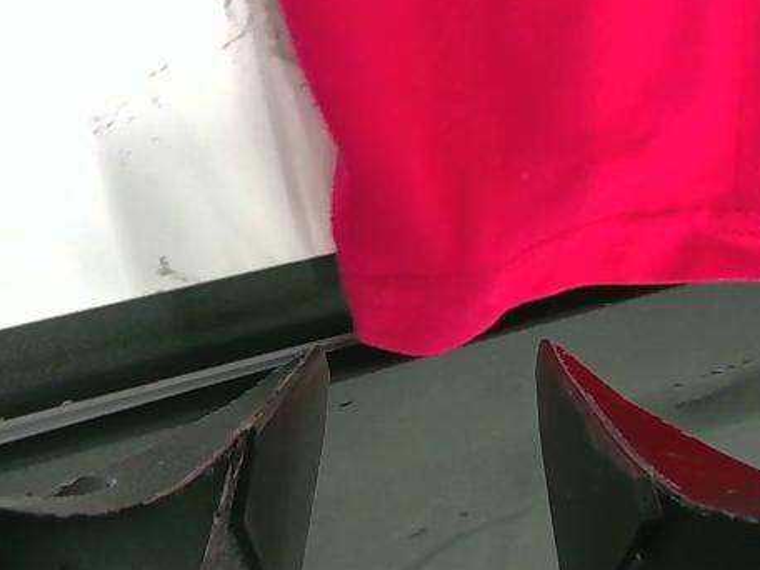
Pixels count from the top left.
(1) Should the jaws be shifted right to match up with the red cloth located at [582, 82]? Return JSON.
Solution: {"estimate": true}
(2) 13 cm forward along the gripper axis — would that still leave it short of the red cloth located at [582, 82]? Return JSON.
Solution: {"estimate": false}
